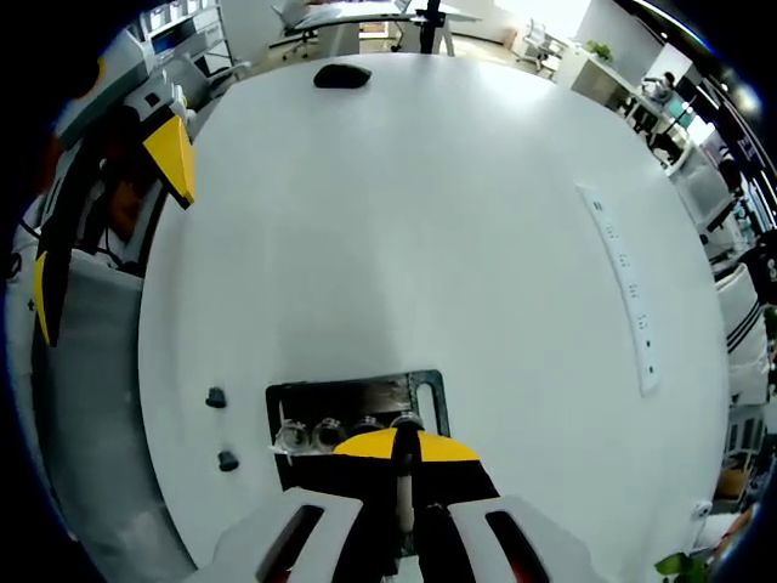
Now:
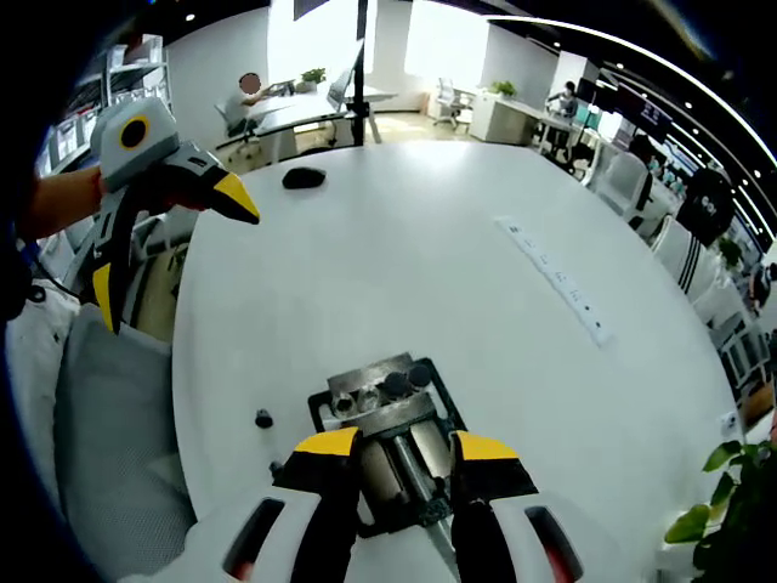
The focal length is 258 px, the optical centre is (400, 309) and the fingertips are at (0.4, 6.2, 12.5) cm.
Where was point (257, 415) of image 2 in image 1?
[209, 394]
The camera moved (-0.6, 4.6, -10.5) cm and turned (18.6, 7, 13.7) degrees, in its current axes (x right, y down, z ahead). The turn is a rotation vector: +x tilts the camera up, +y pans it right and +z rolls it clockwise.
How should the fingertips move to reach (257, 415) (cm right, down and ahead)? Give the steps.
Same point in image 1: (209, 394)
Lens distortion: too large to triangulate
Depth by eye: about 20.7 cm
Right of the camera: about -13.8 cm
Down from the camera: about 10.3 cm
From the fingertips = (right, down, depth) - fingertips = (-13.8, 10.3, 20.7) - (0.4, 6.2, 12.5) = (-14.2, 4.1, 8.2) cm
Between the fingers? no
